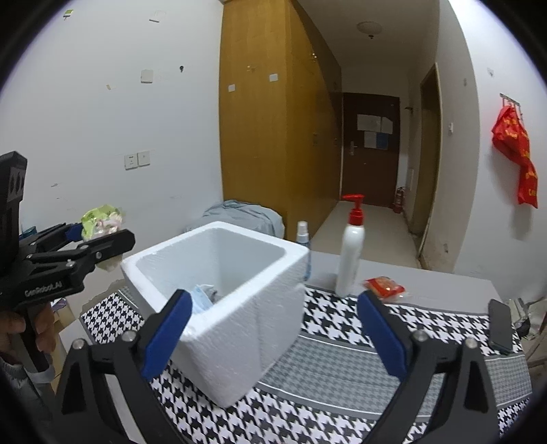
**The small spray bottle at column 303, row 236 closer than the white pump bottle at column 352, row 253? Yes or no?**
No.

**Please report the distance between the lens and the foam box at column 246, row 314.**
Around 6.7 in.

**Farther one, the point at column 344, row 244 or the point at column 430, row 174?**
The point at column 430, row 174.

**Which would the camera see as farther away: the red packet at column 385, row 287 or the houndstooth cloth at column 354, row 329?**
The red packet.

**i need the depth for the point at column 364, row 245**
Around 85.7 in.

